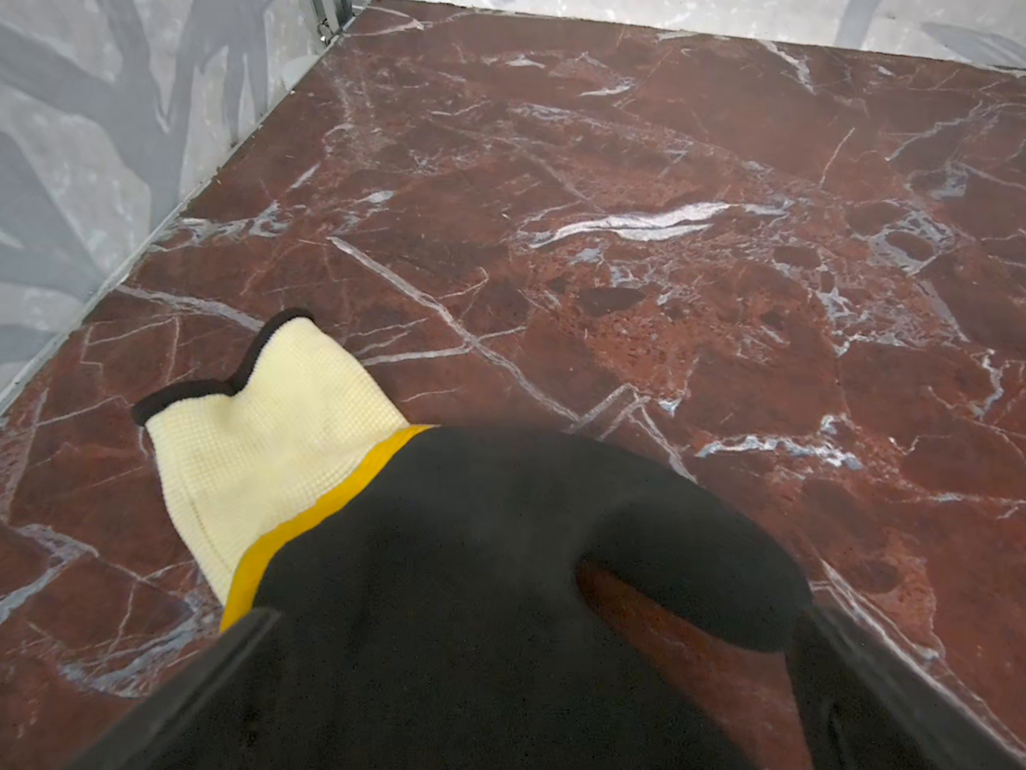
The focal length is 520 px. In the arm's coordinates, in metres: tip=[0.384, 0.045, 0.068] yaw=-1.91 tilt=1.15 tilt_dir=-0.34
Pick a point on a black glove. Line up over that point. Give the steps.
Black glove: pixel (482, 561)
Spot straight below the gripper: (538, 666)
Error right in the image: about -0.015 m
Error up in the image: about 0.022 m
Image right, in the arm's axes = (cos(yaw), sin(yaw)) = (cos(-1.91), sin(-1.91)) = (-0.333, -0.943)
Image up, in the arm's axes = (-sin(yaw), cos(yaw)) = (0.943, -0.333)
Move = error right * image right + error up * image up = -0.015 * (-0.333, -0.943) + 0.022 * (0.943, -0.333) = (0.026, 0.007) m
Goal = tip + move = (0.384, 0.045) + (0.026, 0.007) = (0.410, 0.052) m
Length of the move = sqrt(0.026^2 + 0.007^2) = 0.027 m
Lined up to begin with (within 0.02 m)? 0.027 >= 0.02, so no
